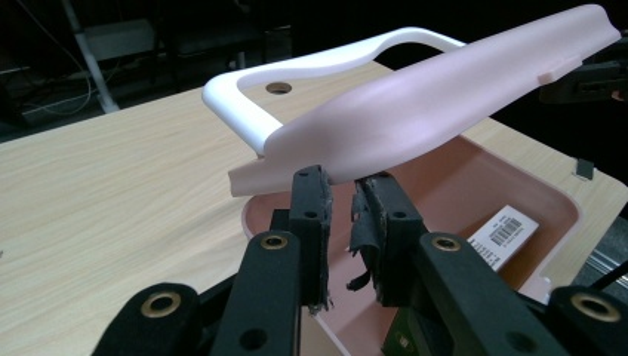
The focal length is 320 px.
Operator: If I'm looking through this camera, how far away is the lid located at (430, 104), in m?
Robot: 0.099 m.
Operator: If I'm looking through this camera, how far away is point (252, 230), in m?
Robot: 0.219 m.
Operator: If I'm looking through this camera, how far away is point (79, 117), in m?
Robot: 1.549 m.
Operator: If I'm looking through this camera, how far away is point (92, 143), in m?
Robot: 0.459 m.
